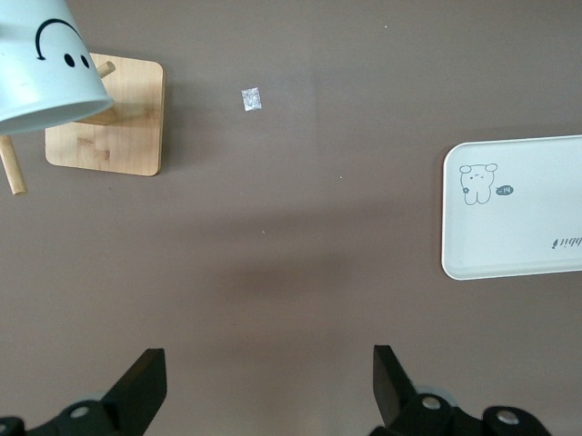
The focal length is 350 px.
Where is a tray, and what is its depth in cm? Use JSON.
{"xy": [512, 193], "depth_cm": 54.8}
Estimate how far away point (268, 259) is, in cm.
55.7
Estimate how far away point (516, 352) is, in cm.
61.0
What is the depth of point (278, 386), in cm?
60.5
